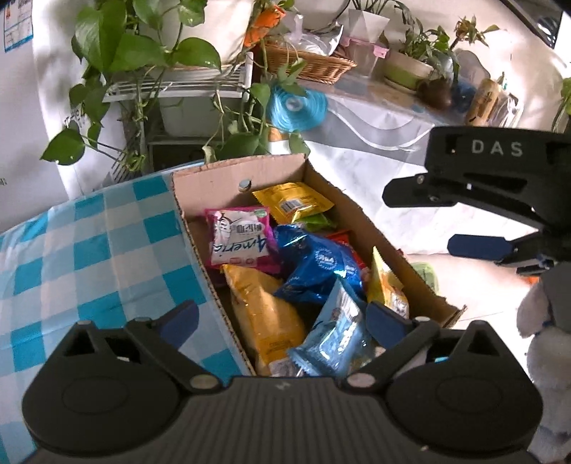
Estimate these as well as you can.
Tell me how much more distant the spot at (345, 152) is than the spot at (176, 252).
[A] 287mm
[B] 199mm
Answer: B
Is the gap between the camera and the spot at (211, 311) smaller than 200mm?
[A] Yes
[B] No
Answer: B
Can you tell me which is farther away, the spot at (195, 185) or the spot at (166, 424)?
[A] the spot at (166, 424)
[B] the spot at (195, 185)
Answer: B
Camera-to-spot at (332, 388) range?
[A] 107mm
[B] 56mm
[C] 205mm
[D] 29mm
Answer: B
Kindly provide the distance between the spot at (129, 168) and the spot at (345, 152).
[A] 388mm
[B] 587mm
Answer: A
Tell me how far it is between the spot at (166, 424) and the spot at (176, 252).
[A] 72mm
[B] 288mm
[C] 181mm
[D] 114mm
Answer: B
